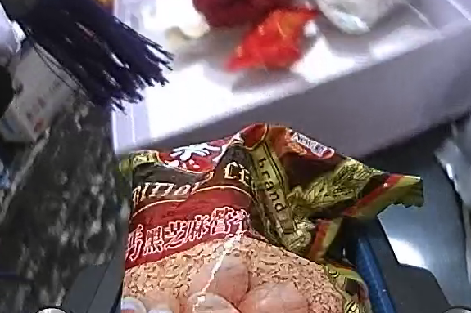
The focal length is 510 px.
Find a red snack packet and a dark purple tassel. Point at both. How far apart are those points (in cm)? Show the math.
Red snack packet: at (272, 46), depth: about 33.6 cm
Dark purple tassel: at (103, 53), depth: about 19.1 cm
Gap in the image plane: about 7.2 cm
Depth gap = 33.6 - 19.1 = 14.5 cm
Total distance = sqrt(gap in the image plane^2 + depth gap^2) = sqrt(7.2^2 + 14.5^2) = 16.2 cm
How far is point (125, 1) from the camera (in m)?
0.405
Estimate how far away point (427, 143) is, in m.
0.267
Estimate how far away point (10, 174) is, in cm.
34.5
